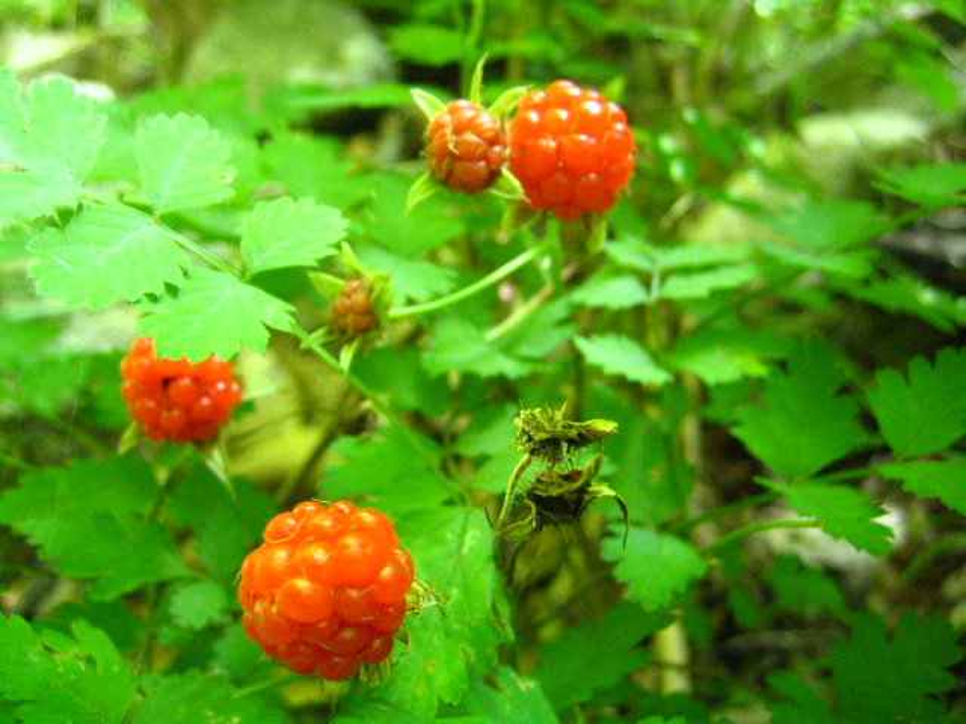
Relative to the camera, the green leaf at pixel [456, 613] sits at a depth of 0.09m.
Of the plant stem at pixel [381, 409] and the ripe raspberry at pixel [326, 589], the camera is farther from the plant stem.
